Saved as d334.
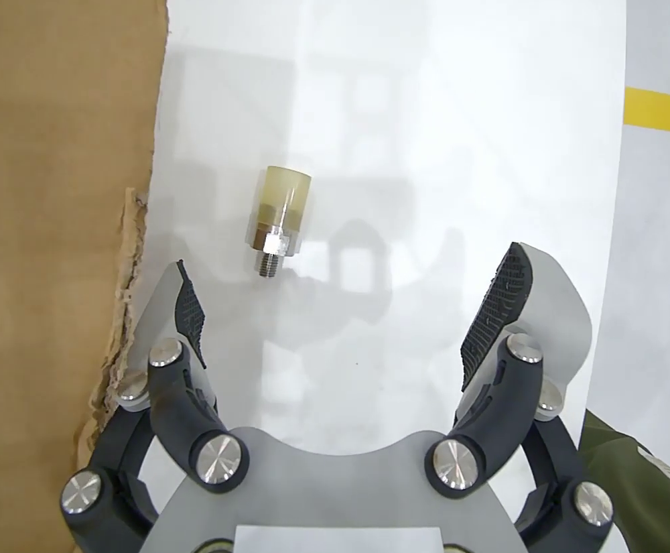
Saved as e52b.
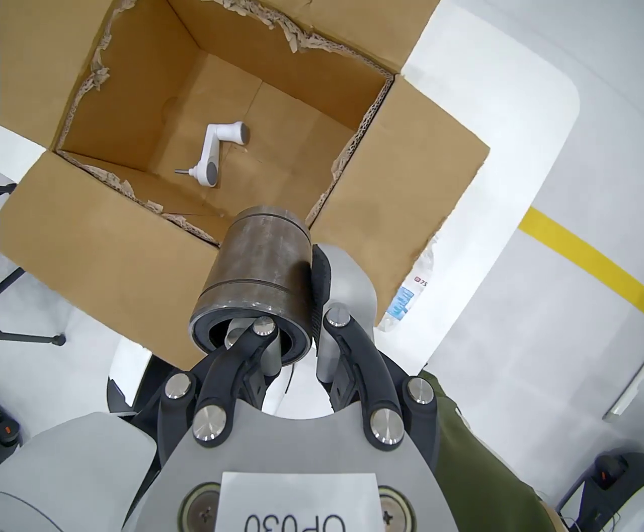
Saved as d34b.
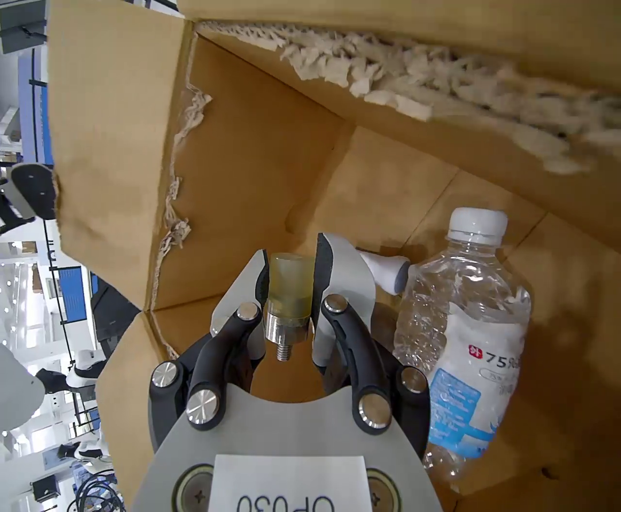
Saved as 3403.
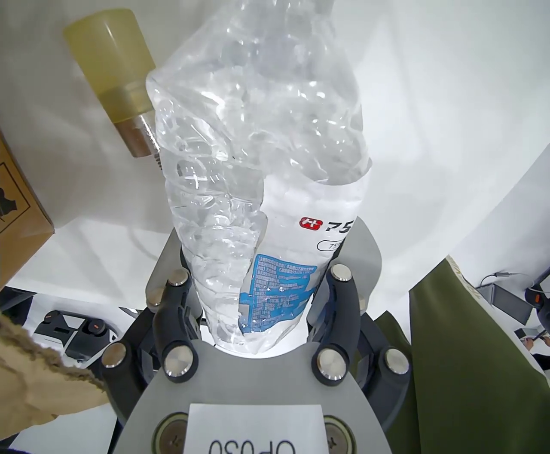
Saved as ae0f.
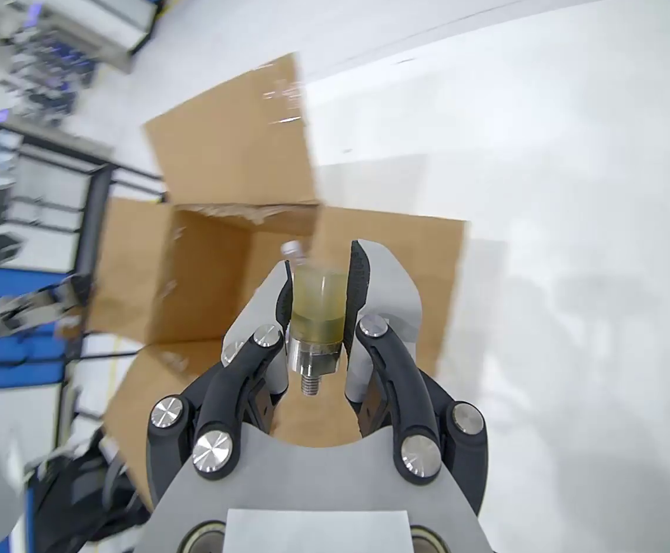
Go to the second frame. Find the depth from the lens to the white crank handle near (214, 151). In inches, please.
14.5 inches.
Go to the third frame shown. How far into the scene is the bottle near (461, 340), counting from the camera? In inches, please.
5.1 inches.
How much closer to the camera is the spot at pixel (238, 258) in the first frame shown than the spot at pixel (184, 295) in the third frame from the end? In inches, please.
1.6 inches.
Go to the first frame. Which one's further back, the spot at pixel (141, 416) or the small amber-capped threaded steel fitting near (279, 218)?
The small amber-capped threaded steel fitting near (279, 218).
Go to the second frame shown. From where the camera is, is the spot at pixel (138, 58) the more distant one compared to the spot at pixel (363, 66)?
Yes.
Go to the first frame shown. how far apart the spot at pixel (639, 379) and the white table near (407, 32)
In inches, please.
43.4 inches.
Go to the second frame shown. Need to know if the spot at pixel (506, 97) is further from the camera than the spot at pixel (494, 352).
No.
